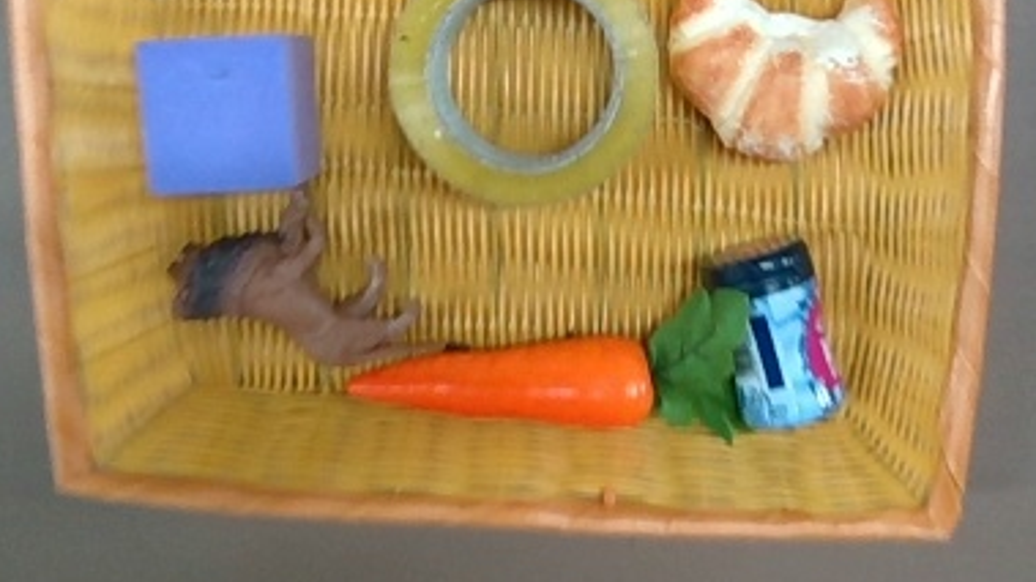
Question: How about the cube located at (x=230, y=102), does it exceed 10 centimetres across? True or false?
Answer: False.

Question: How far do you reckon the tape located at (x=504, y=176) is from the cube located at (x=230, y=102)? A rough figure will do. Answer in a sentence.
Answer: Measured in 3D, the distance from the tape located at (x=504, y=176) to the cube located at (x=230, y=102) is 11 centimetres.

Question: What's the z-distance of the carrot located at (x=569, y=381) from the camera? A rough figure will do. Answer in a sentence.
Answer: In this image, the depth of the carrot located at (x=569, y=381) is roughly 47 centimetres.

